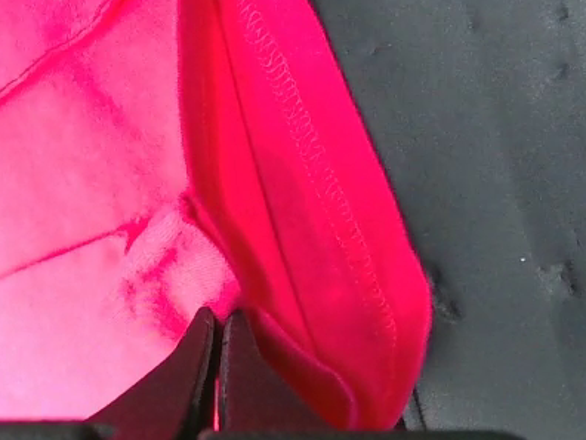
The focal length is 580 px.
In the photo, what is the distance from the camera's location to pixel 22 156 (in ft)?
0.655

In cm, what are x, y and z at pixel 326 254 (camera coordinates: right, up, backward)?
(0.9, -0.9, -15.7)

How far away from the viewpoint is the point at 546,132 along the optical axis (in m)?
0.140

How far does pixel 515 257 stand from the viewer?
0.146 m

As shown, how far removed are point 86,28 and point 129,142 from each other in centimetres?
3.7

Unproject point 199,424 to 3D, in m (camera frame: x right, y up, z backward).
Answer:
(-0.013, -0.028, -0.076)

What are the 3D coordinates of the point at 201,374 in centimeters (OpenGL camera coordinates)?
(-1.6, -2.7, -9.9)

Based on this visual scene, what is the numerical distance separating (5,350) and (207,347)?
0.144m

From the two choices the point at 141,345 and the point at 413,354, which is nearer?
the point at 413,354

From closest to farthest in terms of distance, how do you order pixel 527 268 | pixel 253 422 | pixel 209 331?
pixel 253 422 → pixel 209 331 → pixel 527 268

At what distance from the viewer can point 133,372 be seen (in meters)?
0.193

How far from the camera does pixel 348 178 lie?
155 mm

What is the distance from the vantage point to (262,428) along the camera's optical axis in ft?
0.249

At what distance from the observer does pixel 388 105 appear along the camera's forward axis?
152 mm

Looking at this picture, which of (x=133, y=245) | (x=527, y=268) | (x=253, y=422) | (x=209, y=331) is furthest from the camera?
(x=133, y=245)

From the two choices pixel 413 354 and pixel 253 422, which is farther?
pixel 413 354

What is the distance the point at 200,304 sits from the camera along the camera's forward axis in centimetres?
15.8

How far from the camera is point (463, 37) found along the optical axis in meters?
0.144

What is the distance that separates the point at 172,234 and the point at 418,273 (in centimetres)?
6.7

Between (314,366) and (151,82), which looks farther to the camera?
(151,82)

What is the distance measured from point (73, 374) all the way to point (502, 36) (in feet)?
0.575

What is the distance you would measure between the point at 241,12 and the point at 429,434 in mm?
142

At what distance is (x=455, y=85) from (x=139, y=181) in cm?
9.7
